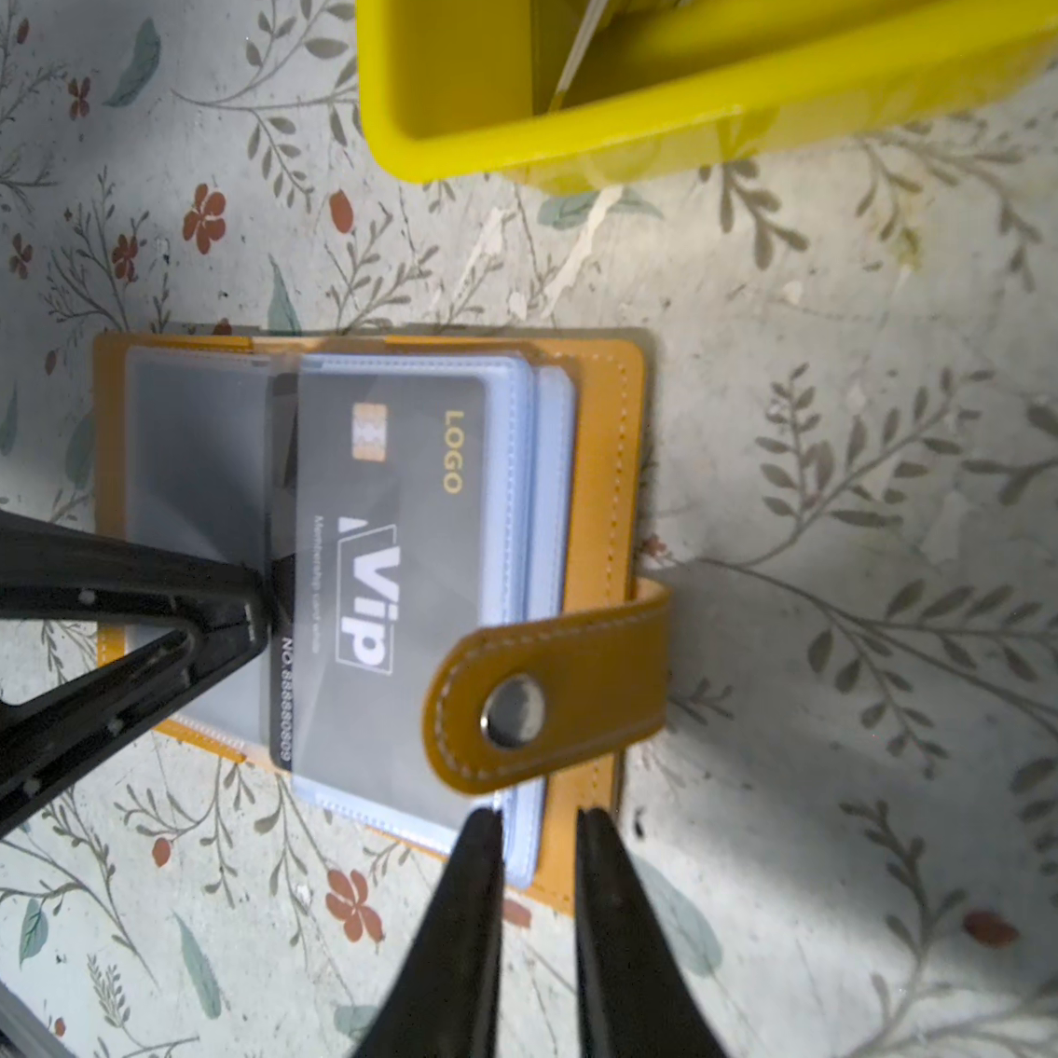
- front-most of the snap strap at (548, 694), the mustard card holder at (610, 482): snap strap
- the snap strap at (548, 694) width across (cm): 2
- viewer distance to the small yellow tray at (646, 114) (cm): 7
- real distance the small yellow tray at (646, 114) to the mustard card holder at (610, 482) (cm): 6
